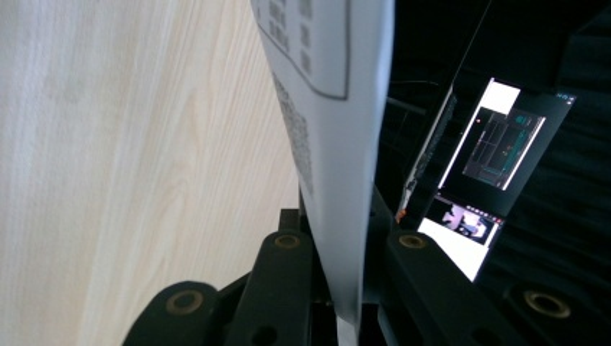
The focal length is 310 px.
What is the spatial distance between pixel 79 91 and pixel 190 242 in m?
0.191

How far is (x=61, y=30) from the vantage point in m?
0.151

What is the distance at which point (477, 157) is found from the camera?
1292mm

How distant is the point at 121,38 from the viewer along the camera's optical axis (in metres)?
0.176

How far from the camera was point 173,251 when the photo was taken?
0.301 metres

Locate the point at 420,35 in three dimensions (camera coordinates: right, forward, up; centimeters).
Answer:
(51.4, 138.1, 61.4)

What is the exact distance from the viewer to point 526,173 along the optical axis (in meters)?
1.260

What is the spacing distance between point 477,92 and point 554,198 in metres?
0.842

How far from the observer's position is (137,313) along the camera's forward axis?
0.294m

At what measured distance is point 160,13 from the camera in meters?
0.191

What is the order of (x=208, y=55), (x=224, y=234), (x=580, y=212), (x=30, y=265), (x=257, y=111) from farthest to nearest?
(x=580, y=212) → (x=224, y=234) → (x=257, y=111) → (x=208, y=55) → (x=30, y=265)

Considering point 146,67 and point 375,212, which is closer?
point 375,212

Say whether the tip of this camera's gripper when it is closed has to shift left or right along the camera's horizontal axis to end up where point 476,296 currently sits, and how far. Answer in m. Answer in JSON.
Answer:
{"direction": "right", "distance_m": 0.022}

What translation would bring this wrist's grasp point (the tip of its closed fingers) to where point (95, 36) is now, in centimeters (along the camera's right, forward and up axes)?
(-12.0, 5.2, 8.1)

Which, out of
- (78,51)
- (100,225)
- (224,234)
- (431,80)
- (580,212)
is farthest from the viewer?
(580,212)

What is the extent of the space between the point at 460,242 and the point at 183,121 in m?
1.396

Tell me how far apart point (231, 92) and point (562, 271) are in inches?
81.55

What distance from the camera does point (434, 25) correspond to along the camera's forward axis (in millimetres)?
1332

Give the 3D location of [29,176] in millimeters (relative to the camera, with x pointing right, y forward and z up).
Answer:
(-146, 165, -2)

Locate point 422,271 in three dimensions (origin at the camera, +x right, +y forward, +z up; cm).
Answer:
(2.4, 6.3, -2.0)

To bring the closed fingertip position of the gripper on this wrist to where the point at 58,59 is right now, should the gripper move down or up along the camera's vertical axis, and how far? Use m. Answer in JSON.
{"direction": "up", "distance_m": 0.065}

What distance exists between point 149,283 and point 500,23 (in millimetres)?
1481

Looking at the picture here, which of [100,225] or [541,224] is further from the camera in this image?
[541,224]

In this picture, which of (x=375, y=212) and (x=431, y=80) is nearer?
(x=375, y=212)

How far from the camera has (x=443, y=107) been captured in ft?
3.819

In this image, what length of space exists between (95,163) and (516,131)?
1.433m

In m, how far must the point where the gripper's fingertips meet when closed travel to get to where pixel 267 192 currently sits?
0.322
